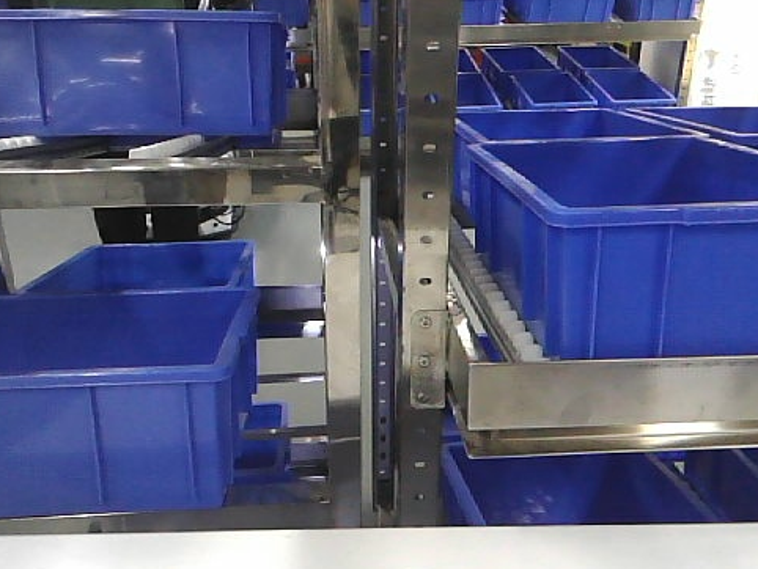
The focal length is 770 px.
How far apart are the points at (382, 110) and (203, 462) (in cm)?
80.8
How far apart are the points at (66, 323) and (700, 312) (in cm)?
87.7
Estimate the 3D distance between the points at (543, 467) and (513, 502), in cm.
8.2
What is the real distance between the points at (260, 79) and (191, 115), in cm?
11.3
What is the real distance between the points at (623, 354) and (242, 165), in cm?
41.1
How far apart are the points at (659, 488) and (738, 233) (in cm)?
67.9
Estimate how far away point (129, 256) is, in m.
1.566
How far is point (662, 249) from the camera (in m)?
0.724
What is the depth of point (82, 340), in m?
1.160
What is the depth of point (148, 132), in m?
1.135
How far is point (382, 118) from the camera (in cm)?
144.8
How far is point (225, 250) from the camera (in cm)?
156.6
